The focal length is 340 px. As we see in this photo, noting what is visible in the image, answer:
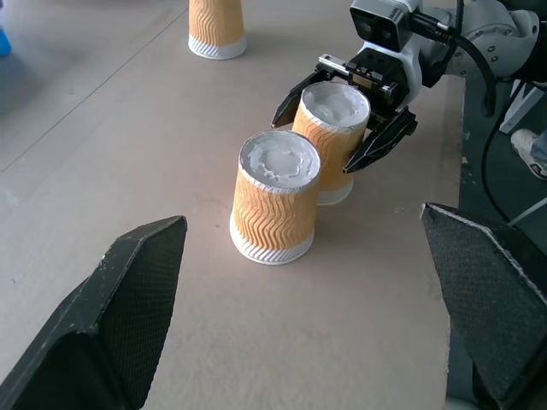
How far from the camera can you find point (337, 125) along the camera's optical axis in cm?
23.8

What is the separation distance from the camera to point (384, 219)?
0.962 feet

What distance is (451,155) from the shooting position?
340mm

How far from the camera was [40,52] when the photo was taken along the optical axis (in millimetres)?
396

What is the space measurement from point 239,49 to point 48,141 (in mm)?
232

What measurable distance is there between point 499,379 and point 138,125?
0.346 m

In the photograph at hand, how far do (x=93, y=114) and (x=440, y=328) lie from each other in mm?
370

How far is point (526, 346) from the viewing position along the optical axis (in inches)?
2.36

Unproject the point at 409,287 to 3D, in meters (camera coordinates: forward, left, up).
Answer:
(0.261, -0.105, -0.063)

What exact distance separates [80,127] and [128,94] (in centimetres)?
6.4

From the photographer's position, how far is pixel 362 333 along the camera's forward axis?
0.239 metres

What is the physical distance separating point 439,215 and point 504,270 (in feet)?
0.095

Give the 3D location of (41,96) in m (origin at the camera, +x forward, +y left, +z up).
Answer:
(0.354, 0.248, 0.118)

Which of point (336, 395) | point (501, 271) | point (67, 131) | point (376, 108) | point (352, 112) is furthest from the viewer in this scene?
point (67, 131)

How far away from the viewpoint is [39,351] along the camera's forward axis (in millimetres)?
54

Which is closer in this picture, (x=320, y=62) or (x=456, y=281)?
(x=456, y=281)

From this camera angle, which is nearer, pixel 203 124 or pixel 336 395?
pixel 336 395

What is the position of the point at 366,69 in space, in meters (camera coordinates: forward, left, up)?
(0.273, -0.074, 0.112)

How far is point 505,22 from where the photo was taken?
0.285 m

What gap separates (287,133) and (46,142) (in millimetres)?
245

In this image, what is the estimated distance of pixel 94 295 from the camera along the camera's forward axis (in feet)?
0.200

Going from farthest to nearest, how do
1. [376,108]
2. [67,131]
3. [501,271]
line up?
[67,131]
[376,108]
[501,271]
